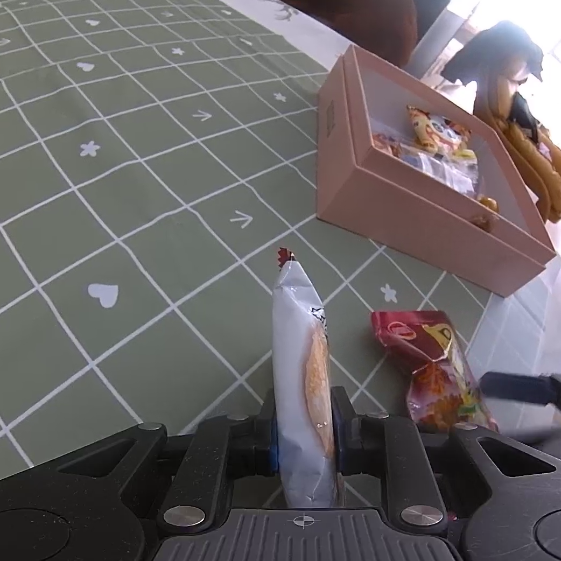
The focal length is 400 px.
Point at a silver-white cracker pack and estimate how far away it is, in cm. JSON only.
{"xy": [301, 377], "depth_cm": 11.1}
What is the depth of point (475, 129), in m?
0.40
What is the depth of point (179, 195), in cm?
22.9
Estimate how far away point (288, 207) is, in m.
0.27
